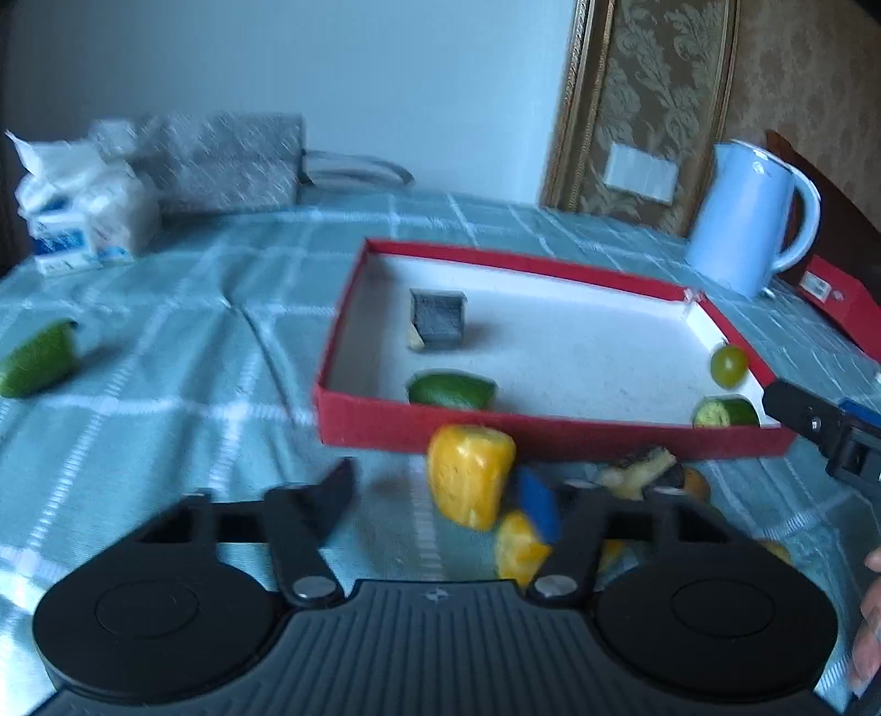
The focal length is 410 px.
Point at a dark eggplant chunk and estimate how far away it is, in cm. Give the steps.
Pixel: (436, 319)
Opposite edges: (436, 350), (438, 291)
Span in the image = √((438 - 436)² + (350 - 291)²) = 59 px
Real span ≈ 3.5 cm
Depth = focal length · real span / span in the image = 410 · 3.5 / 59 = 24.3 cm
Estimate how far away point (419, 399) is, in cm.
19.2
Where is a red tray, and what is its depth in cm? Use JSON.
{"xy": [551, 435], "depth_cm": 17.7}
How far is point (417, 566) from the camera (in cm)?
14.4
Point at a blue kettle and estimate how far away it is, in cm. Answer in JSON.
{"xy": [749, 221], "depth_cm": 45.6}
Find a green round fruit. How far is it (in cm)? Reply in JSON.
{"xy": [729, 364], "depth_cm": 26.0}
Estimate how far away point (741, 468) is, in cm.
20.6
